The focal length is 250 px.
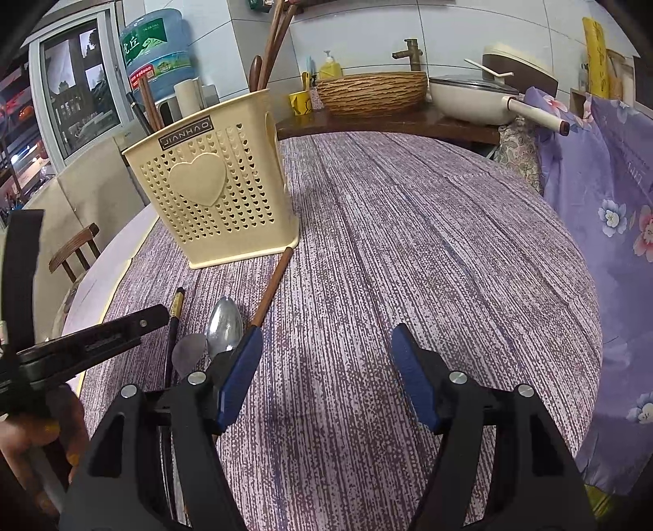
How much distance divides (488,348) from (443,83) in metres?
0.664

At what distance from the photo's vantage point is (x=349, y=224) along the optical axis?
266 millimetres

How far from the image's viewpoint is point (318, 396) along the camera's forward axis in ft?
0.462

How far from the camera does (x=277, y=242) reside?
24.5 cm

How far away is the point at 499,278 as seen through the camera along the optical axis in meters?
0.178

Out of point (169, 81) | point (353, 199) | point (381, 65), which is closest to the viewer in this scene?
point (353, 199)

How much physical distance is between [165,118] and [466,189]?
84.5 centimetres

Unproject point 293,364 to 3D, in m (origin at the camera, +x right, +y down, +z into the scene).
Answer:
(-0.023, 0.069, 0.159)

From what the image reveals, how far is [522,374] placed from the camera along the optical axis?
0.116m

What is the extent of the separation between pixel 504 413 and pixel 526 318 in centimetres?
12.8

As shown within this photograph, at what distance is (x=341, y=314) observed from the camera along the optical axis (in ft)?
0.604

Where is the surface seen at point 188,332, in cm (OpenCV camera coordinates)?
(-12.3, 6.1, 19.3)

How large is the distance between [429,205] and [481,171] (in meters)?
0.153

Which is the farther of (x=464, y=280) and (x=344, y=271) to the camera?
(x=344, y=271)

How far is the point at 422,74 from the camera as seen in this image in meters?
0.568

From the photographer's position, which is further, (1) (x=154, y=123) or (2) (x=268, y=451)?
(1) (x=154, y=123)

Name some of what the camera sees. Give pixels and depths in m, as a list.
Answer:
- table [429,244]: 0.222 m

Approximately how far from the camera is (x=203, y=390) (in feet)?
0.226
